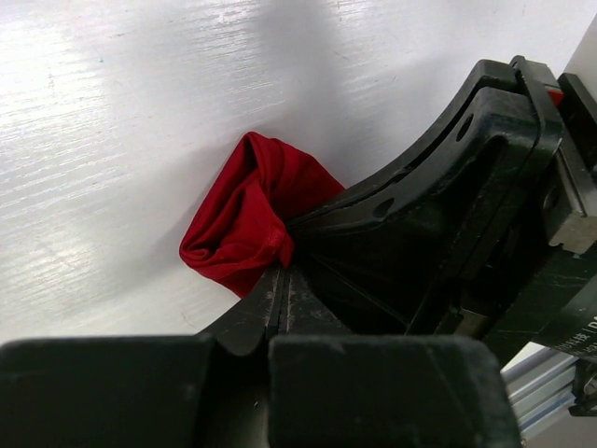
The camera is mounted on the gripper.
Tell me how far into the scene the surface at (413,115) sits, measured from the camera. 19 cm
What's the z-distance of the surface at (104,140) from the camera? 14 cm
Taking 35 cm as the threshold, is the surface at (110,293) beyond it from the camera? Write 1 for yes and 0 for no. 0
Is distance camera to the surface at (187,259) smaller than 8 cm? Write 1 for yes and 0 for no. 0
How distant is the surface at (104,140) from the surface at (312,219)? 9 cm
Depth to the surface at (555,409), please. 41 cm
